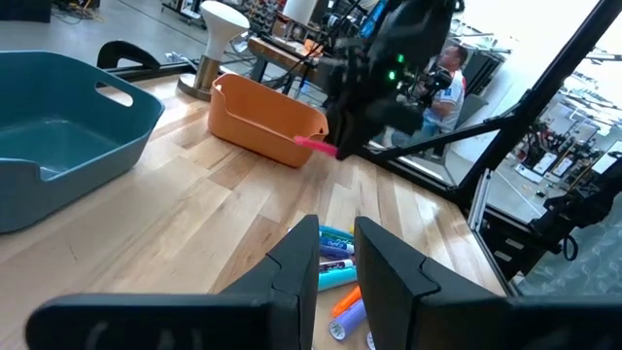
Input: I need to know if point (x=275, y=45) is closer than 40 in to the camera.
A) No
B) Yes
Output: A)
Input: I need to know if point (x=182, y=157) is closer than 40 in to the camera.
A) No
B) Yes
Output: B)
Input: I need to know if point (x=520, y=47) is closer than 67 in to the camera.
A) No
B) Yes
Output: A)
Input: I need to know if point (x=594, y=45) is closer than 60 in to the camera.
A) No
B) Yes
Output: B)
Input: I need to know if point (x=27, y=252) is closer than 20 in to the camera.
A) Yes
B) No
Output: A)
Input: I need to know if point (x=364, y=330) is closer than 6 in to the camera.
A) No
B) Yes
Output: A)
